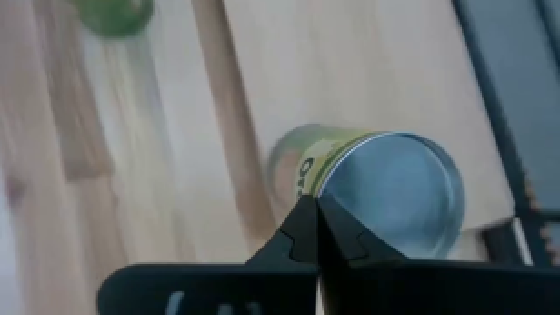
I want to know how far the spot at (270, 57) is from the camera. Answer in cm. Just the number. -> 22.1
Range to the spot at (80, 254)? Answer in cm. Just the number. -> 22.5
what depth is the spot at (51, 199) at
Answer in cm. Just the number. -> 22.7
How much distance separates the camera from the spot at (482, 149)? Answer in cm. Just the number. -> 24.1
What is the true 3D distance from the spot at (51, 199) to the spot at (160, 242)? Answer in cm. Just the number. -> 9.3
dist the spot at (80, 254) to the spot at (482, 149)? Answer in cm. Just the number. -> 34.3
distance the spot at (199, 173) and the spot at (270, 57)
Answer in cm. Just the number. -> 11.4
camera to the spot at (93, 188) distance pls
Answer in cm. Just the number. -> 23.2
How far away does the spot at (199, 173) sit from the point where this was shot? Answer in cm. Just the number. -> 24.7
